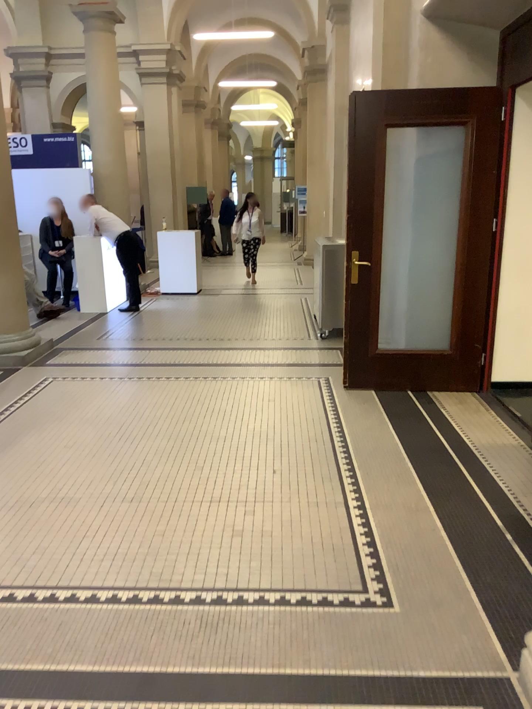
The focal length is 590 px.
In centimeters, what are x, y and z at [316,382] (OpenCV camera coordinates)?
(41, 29, 475)

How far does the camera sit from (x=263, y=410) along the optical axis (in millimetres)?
4164

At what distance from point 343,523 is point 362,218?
7.79ft

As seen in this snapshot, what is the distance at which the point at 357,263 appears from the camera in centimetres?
438

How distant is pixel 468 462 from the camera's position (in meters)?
3.28

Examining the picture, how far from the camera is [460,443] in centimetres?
354

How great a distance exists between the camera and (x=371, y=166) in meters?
4.18

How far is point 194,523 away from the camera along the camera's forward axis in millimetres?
2701

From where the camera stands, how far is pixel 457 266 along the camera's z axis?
14.7ft

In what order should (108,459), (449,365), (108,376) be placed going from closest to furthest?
(108,459)
(449,365)
(108,376)

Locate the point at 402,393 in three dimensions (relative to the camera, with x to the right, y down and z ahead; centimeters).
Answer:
(103, 35, 445)

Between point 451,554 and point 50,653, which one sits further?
point 451,554

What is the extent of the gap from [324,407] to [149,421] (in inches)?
48.3

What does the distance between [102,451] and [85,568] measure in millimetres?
1137

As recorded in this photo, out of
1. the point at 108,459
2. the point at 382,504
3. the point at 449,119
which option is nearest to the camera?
the point at 382,504

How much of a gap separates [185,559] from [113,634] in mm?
465

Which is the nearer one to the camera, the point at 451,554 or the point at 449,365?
the point at 451,554

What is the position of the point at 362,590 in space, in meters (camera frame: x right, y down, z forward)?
(0.37, 0.93, 2.25)

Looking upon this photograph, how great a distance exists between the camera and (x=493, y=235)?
13.8 ft

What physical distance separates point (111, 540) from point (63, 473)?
0.76 metres

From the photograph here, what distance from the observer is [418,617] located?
2.10m

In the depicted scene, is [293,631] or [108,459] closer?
[293,631]

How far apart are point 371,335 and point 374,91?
1.79m
